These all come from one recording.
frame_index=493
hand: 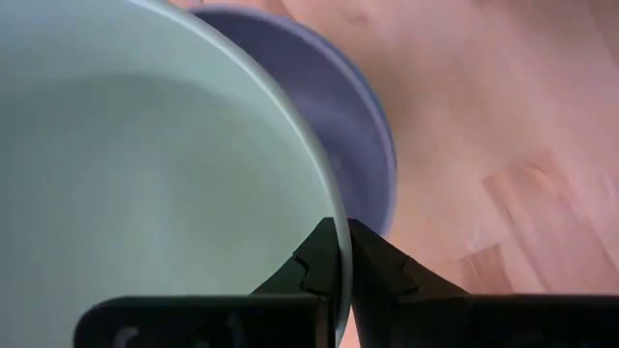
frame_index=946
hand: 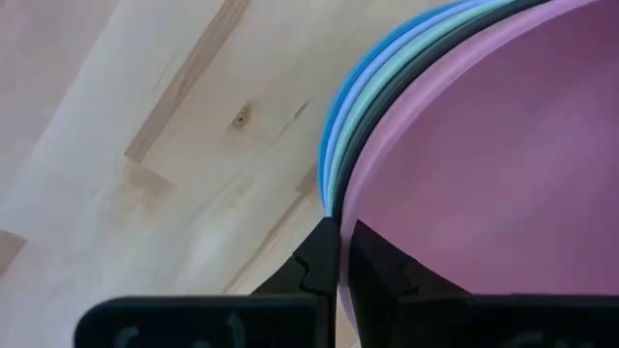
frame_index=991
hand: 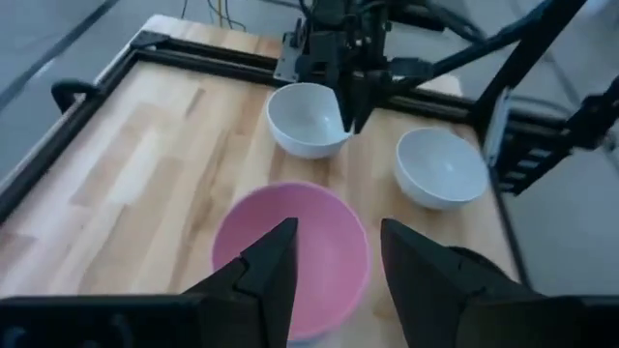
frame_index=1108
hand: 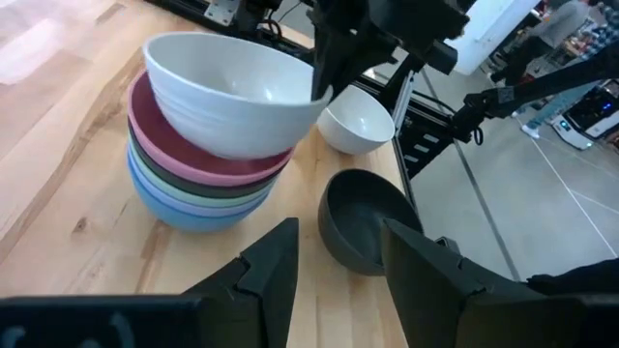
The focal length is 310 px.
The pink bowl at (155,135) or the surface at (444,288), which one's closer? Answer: the surface at (444,288)
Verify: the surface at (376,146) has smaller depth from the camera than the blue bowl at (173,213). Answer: no
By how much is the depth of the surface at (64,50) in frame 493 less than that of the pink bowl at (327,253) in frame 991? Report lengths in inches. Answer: 9.5 in
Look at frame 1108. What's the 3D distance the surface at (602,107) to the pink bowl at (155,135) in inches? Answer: 201.7 in
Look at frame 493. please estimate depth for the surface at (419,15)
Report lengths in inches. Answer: 7.2 in
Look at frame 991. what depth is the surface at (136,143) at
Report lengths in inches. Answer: 20.2 in
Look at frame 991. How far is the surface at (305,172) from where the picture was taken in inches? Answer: 21.0 in
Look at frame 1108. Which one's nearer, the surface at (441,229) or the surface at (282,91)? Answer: the surface at (282,91)
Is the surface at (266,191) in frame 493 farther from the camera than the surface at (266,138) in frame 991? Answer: no
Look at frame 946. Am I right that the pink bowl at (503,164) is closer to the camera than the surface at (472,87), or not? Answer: no
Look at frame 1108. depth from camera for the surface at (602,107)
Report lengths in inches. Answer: 148.0 in
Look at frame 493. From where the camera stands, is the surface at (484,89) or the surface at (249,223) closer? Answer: the surface at (249,223)
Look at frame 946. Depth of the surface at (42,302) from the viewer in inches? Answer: 9.7 in
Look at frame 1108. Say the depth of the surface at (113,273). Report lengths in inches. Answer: 11.5 in
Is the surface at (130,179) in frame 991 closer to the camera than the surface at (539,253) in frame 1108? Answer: yes
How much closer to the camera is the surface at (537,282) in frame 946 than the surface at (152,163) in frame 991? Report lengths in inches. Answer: 13.7 in
